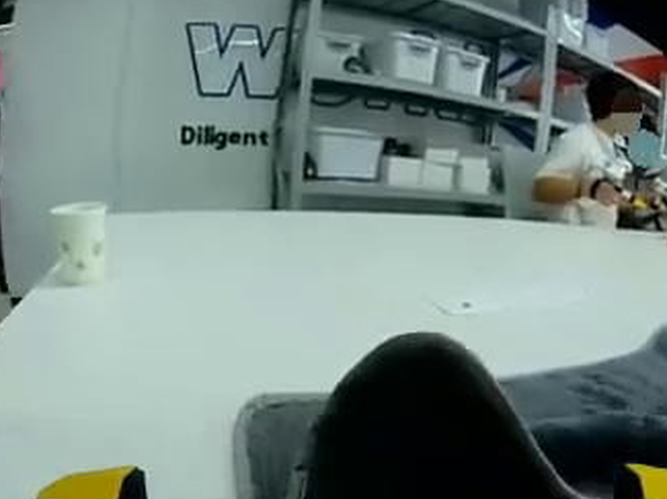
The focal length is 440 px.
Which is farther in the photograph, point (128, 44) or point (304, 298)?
point (128, 44)

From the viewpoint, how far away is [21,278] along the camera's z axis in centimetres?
215.8

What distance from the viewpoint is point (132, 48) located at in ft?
7.055

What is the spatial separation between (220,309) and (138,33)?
7.937ft

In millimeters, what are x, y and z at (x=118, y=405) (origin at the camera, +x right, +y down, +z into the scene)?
(-139, 95, 240)

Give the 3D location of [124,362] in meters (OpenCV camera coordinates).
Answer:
(-0.159, 0.081, 0.293)

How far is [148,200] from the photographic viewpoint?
2416 millimetres

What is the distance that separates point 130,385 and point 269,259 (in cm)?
33.8

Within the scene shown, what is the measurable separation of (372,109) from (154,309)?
258.6cm

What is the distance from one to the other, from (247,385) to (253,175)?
95.47 inches

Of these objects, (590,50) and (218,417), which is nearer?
(218,417)

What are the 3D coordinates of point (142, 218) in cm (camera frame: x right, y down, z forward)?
(-39.4, -6.8, 83.6)

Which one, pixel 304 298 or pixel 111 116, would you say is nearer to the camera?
pixel 304 298

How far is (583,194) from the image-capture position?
142.7 centimetres

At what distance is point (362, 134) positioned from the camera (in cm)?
237.1

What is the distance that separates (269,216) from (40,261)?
2.086 metres

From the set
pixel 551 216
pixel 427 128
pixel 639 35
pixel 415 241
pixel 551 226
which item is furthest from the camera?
pixel 639 35

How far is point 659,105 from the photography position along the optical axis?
291.0cm

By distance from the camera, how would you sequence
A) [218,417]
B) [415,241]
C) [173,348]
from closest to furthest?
[218,417] → [173,348] → [415,241]

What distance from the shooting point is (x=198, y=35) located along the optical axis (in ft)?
7.500

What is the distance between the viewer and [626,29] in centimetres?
350.0

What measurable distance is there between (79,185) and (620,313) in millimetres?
2584

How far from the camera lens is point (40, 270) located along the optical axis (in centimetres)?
220.7
